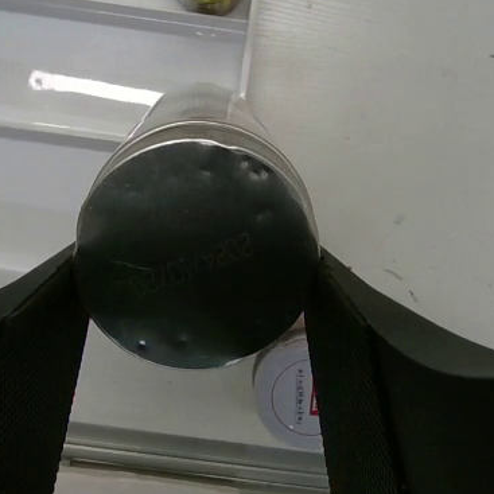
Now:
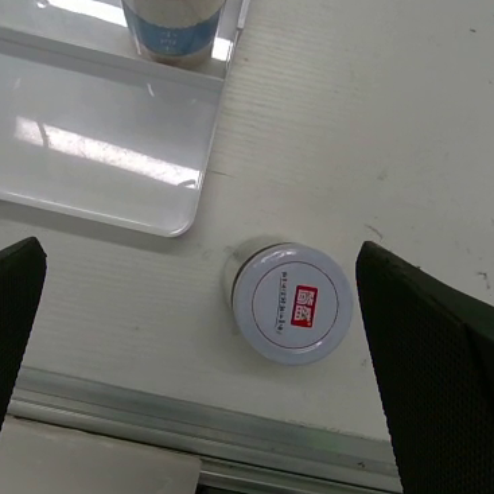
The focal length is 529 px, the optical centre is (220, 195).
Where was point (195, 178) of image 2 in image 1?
hidden
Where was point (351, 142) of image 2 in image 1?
[366, 189]
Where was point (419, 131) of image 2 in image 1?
[436, 170]
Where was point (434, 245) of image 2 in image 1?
[454, 283]
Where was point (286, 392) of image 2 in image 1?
hidden
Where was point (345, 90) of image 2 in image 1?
[357, 137]
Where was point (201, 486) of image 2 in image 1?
out of view
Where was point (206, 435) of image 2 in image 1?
[243, 467]
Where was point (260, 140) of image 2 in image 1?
hidden
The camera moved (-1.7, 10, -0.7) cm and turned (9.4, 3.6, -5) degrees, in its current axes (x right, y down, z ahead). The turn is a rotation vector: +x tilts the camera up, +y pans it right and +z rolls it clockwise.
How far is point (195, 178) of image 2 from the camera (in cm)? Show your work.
Match in image 1: hidden, so can't triangulate
Estimated depth ≈ 35.9 cm
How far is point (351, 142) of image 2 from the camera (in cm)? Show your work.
Match in image 1: (366, 189)
Lens distortion: small
Without the rotation = (366, 189) rotated by (-9.4, -3.6, 5) degrees = (329, 287)
Shift in y = 287 - 142 = 145 px
Pixels from centre = 287 - 195 = 92 px
Depth = (focal length * move down - pixels from centre * move ahead) / shift = (529 * 10 - 92 * (-0.7)) / 145 = (5290 - (-64.4)) / 145 = 5354.4 / 145 = 36.9 cm
